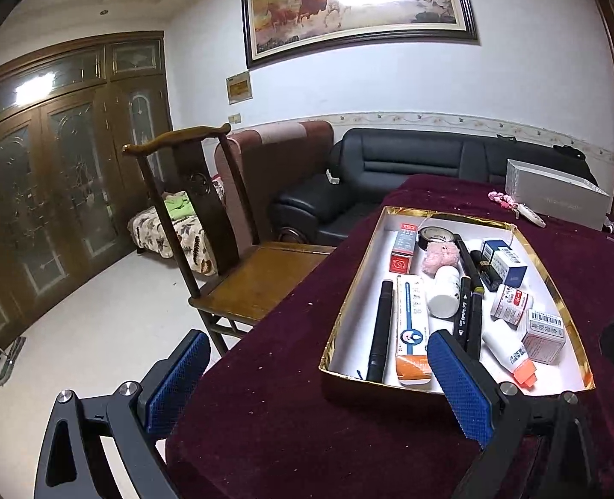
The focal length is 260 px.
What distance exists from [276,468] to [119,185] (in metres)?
3.00

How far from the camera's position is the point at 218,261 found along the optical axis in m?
0.87

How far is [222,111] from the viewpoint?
2301mm

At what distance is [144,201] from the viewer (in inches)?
99.56

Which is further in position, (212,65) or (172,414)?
(212,65)

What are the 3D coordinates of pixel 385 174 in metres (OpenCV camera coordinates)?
(0.490, -0.475, 1.546)

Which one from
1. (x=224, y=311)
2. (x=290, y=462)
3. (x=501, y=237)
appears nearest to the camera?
(x=290, y=462)

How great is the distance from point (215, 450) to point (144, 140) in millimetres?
3173

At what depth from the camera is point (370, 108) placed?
1.67 m

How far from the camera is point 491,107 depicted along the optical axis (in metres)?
1.22

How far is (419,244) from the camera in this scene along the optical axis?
0.36 m

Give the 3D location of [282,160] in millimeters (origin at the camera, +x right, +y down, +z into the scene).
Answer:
(-140, -505, 1435)

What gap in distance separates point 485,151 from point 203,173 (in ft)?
4.94

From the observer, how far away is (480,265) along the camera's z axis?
11.08 inches

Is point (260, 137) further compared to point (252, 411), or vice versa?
point (260, 137)

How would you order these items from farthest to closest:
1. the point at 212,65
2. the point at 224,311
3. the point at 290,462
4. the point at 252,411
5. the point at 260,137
1. the point at 212,65
2. the point at 260,137
3. the point at 224,311
4. the point at 252,411
5. the point at 290,462

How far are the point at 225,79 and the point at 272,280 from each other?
2.29m

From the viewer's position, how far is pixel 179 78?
7.710 feet

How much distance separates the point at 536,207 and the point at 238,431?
696mm

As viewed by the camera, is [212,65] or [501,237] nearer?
[501,237]

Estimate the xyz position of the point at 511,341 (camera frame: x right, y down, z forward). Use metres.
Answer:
(0.172, 0.076, 0.161)

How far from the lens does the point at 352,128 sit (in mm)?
1711

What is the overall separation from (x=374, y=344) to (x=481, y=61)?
193.5cm
